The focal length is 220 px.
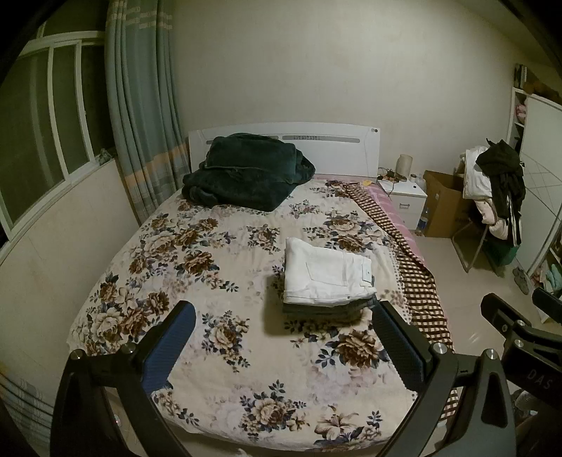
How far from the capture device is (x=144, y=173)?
133.3 cm

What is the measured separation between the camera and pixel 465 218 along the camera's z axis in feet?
5.148

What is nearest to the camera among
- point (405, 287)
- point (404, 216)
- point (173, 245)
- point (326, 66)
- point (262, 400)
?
point (262, 400)

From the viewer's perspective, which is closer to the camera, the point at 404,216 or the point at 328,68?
the point at 328,68

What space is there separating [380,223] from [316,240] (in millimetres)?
433

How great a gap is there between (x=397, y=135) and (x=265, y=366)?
201.6 centimetres

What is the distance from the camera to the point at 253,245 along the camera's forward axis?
41.49 inches

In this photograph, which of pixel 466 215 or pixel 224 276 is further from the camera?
pixel 466 215

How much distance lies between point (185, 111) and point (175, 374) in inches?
81.33

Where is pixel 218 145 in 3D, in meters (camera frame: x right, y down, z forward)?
(-0.485, -0.696, 1.465)

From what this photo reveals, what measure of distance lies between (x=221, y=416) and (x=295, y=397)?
0.786ft

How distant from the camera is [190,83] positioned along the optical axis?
1.458m

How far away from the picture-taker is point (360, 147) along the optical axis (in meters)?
1.684

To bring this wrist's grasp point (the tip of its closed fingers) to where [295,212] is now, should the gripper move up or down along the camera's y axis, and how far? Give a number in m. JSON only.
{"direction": "up", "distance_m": 0.189}

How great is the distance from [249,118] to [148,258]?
1.423 meters

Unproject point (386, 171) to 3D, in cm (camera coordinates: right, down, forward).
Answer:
(99.7, -64.5, 182.4)

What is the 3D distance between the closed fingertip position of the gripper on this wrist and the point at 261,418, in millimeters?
616

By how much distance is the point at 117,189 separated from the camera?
1.188 meters

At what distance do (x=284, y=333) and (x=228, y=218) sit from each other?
2.590 feet

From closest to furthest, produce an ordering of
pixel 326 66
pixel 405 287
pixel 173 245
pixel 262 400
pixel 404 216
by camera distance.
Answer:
pixel 262 400, pixel 405 287, pixel 173 245, pixel 326 66, pixel 404 216

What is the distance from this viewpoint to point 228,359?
60.7cm

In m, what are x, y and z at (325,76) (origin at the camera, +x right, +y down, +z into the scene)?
(0.348, -1.342, 1.386)

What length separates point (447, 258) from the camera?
1.582 m

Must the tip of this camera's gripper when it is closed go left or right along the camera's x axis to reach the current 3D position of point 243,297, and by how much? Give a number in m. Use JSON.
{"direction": "left", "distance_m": 0.153}

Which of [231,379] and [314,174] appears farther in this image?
[314,174]

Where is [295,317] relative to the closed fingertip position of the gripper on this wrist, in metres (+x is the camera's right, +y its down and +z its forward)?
(0.044, 0.249, 0.607)

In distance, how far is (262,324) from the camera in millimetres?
714
